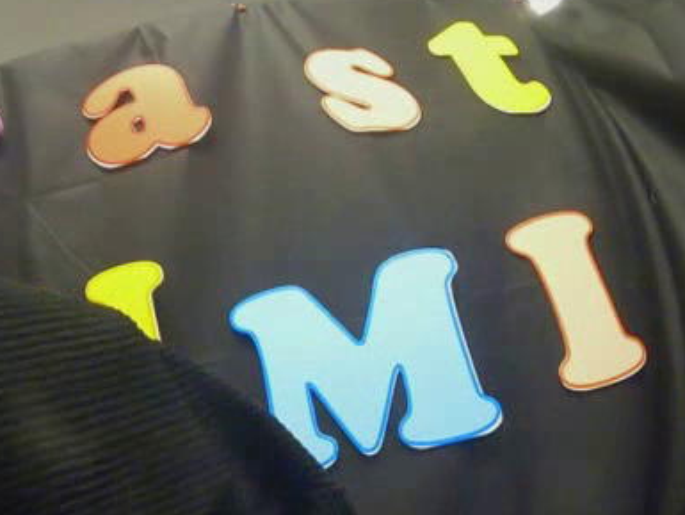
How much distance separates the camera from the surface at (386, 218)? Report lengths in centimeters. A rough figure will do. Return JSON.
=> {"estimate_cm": 87}
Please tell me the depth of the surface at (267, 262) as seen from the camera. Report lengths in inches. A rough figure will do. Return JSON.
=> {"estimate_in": 32}
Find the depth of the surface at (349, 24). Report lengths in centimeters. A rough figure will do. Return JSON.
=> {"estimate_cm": 113}
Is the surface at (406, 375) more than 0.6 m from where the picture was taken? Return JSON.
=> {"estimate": true}
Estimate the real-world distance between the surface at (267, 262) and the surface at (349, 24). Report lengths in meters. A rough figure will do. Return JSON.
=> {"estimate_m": 0.67}
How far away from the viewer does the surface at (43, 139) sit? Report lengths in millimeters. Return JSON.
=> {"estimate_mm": 917}
